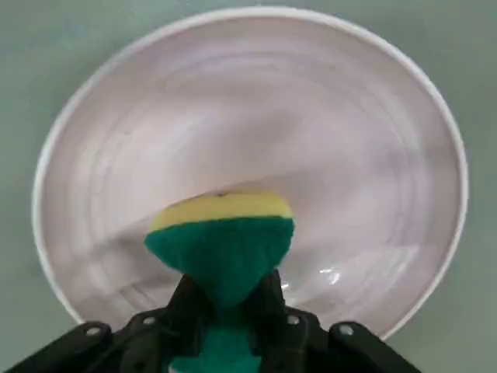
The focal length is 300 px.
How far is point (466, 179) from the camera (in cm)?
13.8
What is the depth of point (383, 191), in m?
0.15
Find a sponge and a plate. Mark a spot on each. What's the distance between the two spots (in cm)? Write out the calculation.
Sponge: at (220, 244), depth ≈ 13.0 cm
Plate: at (349, 155), depth ≈ 14.7 cm
Difference in the image plane ≈ 7.4 cm
Depth difference = 14.7 − 13.0 = 1.7 cm
Straight-line distance = √(difference in the image plane² + depth difference²) = √(7.4² + 1.7²) = 7.6 cm
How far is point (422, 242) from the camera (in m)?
0.16
